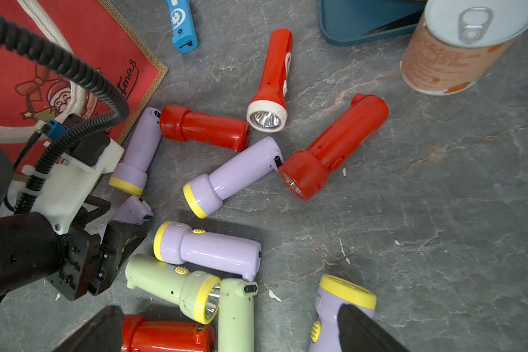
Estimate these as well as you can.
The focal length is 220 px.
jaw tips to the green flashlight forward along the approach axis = 0.07 metres
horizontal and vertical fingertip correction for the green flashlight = 0.00 metres right and 0.12 metres down
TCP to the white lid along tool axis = 0.16 metres
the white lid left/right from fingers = 0.19 metres right
